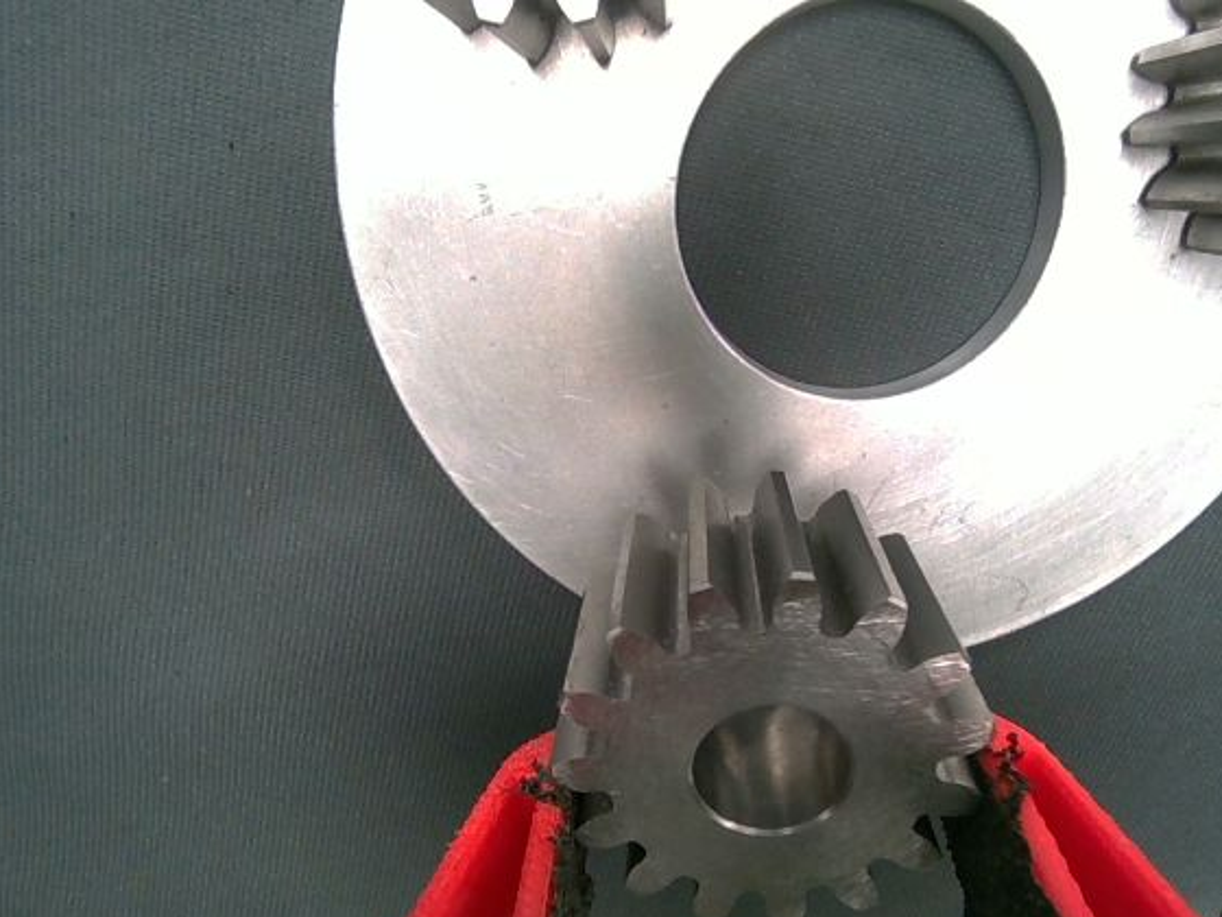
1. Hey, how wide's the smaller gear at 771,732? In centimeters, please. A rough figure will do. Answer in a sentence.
The smaller gear at 771,732 is approximately 4 centimeters in width.
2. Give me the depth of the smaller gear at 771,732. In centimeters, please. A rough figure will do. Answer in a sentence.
Along the camera's viewing axis, the smaller gear at 771,732 is 8 centimeters out.
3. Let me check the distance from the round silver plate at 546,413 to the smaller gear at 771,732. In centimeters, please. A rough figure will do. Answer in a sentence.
In the real scene, the round silver plate at 546,413 and the smaller gear at 771,732 are separated by 6 centimeters, point to point.
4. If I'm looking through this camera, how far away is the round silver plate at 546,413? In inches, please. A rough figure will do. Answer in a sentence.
In this image, the depth of the round silver plate at 546,413 is roughly 5 inches.
